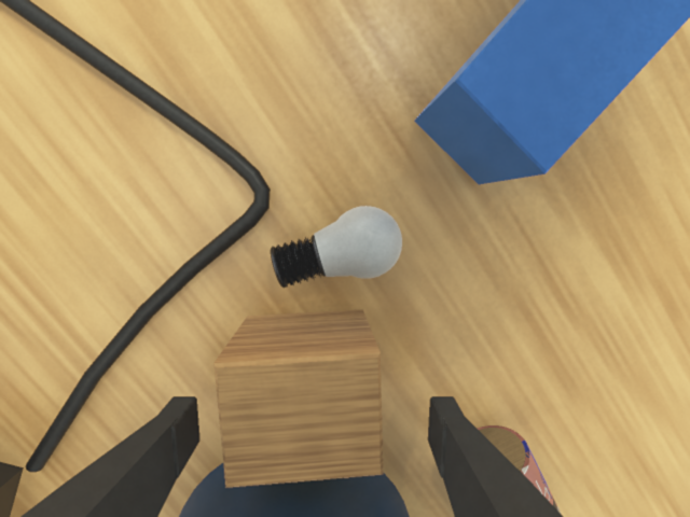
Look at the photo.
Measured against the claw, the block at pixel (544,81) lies right.
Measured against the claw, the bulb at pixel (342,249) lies right.
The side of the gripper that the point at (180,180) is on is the left.
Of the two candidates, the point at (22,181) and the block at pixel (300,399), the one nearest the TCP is the block at pixel (300,399).
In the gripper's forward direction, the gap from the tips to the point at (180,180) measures 0.023m.
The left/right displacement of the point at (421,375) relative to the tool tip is 0.046m right.
